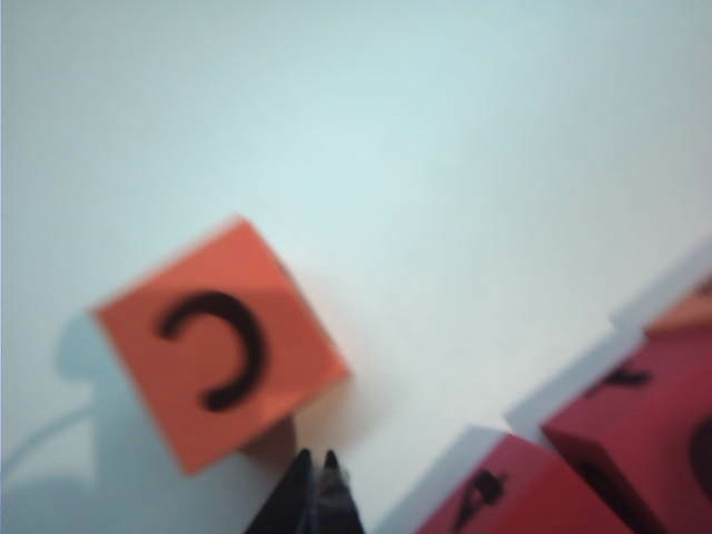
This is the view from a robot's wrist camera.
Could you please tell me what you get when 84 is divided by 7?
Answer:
84 divided by 7 is 12.
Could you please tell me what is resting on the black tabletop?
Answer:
The surface is actually pale, close to white, rather than black, and there are some coloured blocks on it.
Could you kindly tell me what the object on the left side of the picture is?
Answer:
An orange cube with a black C-like mark
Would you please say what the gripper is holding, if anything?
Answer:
The gripper doesn't appear to be holding anything.
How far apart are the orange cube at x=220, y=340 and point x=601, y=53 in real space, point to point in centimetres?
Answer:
18.0 cm.
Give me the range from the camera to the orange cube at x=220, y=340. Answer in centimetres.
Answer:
13.2 cm.
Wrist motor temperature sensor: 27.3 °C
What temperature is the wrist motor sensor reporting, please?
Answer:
27.3 °C
